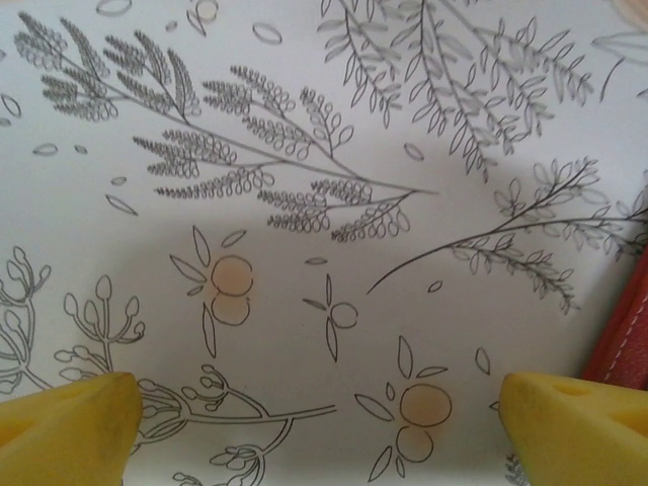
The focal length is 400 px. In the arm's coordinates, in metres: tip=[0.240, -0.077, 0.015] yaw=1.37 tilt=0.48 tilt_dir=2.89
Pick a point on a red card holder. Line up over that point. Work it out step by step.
Red card holder: at (620, 358)
Where the gripper would land: (334, 381)
Gap right in the image ≈ 0.069 m
Gap up in the image ≈ 0.006 m
Image right, in the arm's axes = (cos(yaw), sin(yaw)) = (cos(1.37), sin(1.37)) = (0.199, 0.980)
Image up, in the arm's axes = (-sin(yaw), cos(yaw)) = (-0.980, 0.199)
Move = gap right * image right + gap up * image up = 0.069 * (0.199, 0.980) + 0.006 * (-0.980, 0.199) = (0.008, 0.069) m
Target = tip + move = (0.240, -0.077) + (0.008, 0.069) = (0.248, -0.008) m
Length of the move = sqrt(0.008^2 + 0.069^2) = 0.069 m
Already lined up (within 0.02 m)? 0.069 >= 0.02, so no
